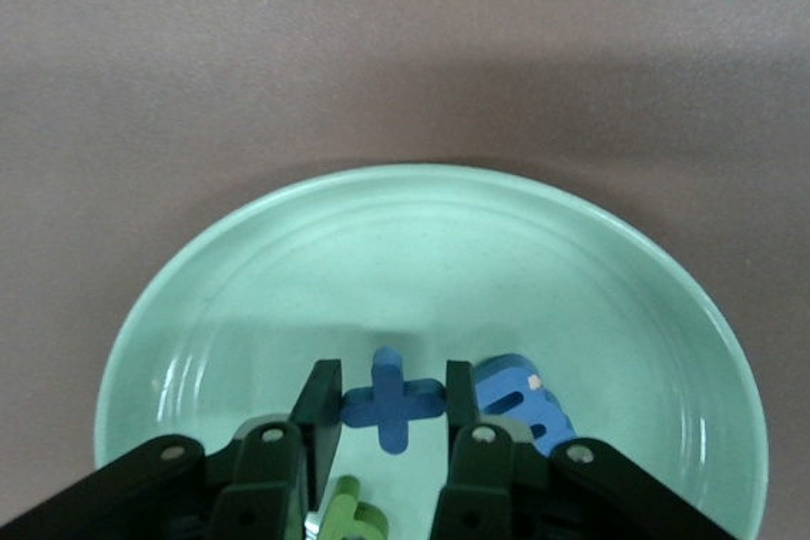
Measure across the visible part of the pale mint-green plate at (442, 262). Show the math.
Real size ≈ 16.8 cm
Opposite edges: (139, 300), (749, 369)
Size in pixels = sqrt((749 - 139)^2 + (369 - 300)^2) = 614 px
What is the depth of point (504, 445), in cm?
11.5
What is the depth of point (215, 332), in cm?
17.6
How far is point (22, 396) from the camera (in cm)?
19.4
